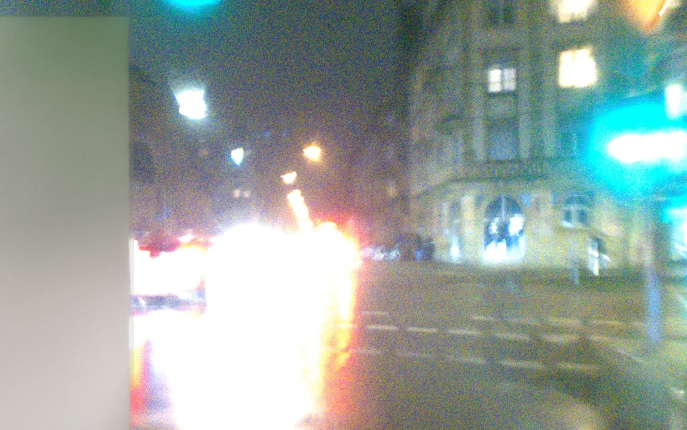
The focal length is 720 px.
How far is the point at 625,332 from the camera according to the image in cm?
1023

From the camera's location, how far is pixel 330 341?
954 cm

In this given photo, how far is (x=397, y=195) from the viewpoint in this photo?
6482cm

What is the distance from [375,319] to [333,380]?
4773mm

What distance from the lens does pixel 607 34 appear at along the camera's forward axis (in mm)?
9364

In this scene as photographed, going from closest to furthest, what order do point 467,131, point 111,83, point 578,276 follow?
point 578,276, point 467,131, point 111,83

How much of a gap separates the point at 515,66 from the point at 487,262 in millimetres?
10668

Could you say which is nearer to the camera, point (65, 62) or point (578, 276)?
point (578, 276)

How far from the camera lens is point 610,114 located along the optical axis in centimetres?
3824

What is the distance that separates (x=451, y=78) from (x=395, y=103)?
1979 cm

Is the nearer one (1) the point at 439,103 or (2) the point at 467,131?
(2) the point at 467,131

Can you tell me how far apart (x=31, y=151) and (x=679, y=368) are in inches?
2679

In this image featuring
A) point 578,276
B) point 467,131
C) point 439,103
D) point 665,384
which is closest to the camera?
point 665,384

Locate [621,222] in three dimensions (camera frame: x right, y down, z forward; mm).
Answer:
(14383, 366, 37344)

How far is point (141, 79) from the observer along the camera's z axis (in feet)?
262

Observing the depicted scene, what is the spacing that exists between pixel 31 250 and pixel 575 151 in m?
35.2

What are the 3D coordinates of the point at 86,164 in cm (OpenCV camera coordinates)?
(-1885, -354, 5309)

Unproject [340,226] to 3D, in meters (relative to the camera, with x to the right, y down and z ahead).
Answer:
(-0.14, 0.50, 33.00)

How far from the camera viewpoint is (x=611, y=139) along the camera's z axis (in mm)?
38128

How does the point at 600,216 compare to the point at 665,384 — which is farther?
the point at 600,216

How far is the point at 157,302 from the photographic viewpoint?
52.9ft

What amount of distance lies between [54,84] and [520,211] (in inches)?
1814

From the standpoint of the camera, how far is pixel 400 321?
11.4m
